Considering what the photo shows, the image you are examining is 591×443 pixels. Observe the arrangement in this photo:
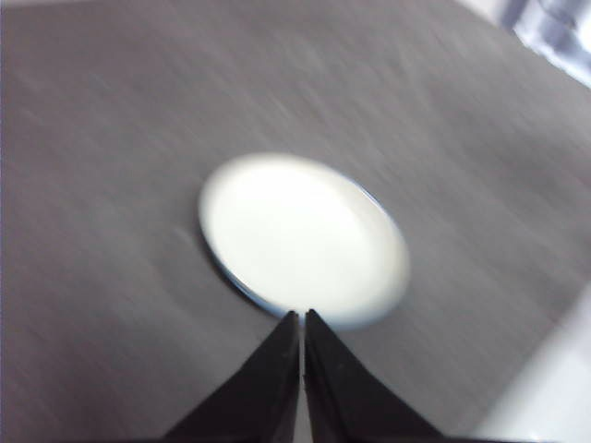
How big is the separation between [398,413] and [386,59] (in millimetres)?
772

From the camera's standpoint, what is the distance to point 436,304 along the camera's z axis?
0.44 meters

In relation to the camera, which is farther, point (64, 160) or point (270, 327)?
point (64, 160)

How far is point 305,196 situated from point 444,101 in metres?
0.37

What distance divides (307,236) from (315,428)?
34.4cm

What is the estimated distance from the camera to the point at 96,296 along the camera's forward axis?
363 mm

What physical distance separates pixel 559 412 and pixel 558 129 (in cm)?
52.7

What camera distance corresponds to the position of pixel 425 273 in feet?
1.50

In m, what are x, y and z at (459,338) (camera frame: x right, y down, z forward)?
(0.155, 0.115, 0.416)

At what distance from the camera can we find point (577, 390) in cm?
40.2

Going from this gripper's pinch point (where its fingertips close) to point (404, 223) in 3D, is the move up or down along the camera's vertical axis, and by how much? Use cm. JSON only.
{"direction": "up", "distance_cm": 2.7}

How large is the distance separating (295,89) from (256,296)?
368 millimetres

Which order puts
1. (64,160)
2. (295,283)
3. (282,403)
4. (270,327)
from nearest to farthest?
(282,403) → (270,327) → (295,283) → (64,160)

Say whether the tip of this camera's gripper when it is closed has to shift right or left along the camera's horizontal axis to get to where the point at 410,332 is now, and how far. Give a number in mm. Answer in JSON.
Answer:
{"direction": "right", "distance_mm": 104}

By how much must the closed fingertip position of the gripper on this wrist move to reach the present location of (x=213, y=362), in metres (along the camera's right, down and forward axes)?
(-0.074, 0.087, 0.225)

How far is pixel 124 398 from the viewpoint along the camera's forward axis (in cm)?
31.7

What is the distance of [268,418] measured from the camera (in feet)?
0.24

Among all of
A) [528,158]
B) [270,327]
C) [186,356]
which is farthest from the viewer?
[528,158]

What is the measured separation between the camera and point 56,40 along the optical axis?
1.934ft

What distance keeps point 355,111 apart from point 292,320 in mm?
564

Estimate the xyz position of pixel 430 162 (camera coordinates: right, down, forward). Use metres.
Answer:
(0.180, -0.083, 0.590)

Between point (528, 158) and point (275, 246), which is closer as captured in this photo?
point (275, 246)

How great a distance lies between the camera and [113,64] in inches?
22.95

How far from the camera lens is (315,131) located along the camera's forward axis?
1.907 ft

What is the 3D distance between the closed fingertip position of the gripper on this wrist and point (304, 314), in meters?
0.27

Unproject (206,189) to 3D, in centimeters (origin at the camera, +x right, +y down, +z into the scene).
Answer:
(-10.8, -3.6, 46.9)
